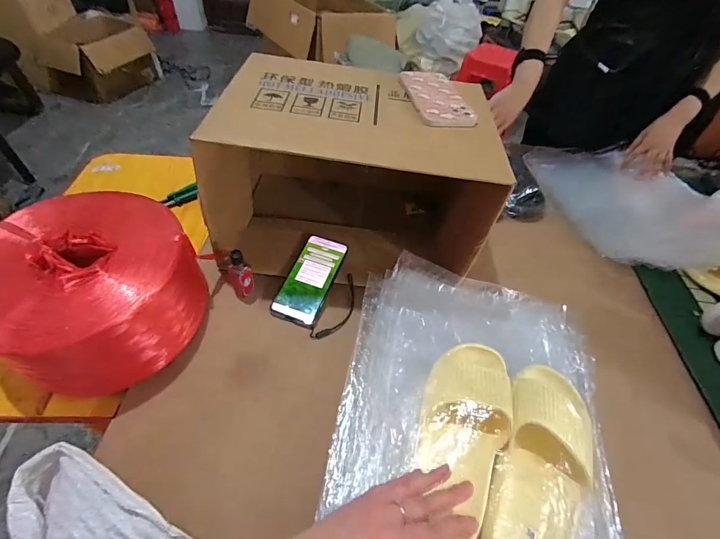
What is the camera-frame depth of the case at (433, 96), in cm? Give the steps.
Opposite edges: (400, 74), (476, 124)
Real span across the line of sight ≈ 14.1 cm
Span in the image = √((476 - 400)² + (124 - 74)²) = 91 px
Focal length ≈ 360 px
Depth = focal length · real span / span in the image = 360 · 14.1 / 91 = 55.8 cm
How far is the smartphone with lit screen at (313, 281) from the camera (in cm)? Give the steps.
Opposite edges: (326, 238), (289, 321)
Real span across the line of sight ≈ 15.1 cm
Span in the image = √((326 - 289)² + (321 - 238)²) = 91 px
Depth = focal length · real span / span in the image = 360 · 15.1 / 91 = 59.7 cm
